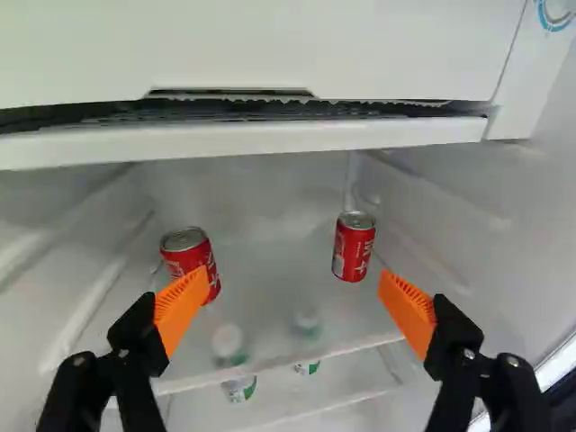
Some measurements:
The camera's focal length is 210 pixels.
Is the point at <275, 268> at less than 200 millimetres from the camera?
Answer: no
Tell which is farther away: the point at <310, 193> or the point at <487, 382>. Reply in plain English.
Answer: Comparing the point at <487, 382> and the point at <310, 193>, the more distant object is the point at <310, 193>.
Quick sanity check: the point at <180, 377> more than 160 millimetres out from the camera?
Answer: yes
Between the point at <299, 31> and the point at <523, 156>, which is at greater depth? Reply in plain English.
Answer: Ranking the point at <299, 31> and the point at <523, 156> by depth, the farther comes out as the point at <523, 156>.
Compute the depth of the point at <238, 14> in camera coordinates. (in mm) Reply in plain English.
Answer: From the lens, the point at <238, 14> is about 88 millimetres away.
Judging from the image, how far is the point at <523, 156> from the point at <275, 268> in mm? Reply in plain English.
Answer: The distance separating the point at <523, 156> and the point at <275, 268> is roughly 346 millimetres.
